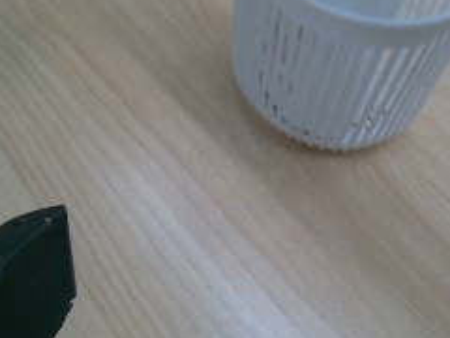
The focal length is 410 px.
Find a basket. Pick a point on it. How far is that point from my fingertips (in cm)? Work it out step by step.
Where the fingertips would meet: at (264, 218), depth ≈ 11.2 cm
Basket: at (359, 59), depth ≈ 17.1 cm
Forward = object depth − fingertip depth = 17.1 − 11.2 = 5.9 cm
Right of the fingertips ≈ 4.5 cm
Down from the fingertips ≈ -6.4 cm
Total distance = √(forward² + right² + down²) = √(5.9² + 4.5² + (-6.4)²) = 9.8 cm
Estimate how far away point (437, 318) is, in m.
0.18
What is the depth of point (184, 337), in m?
0.18
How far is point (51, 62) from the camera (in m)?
0.27
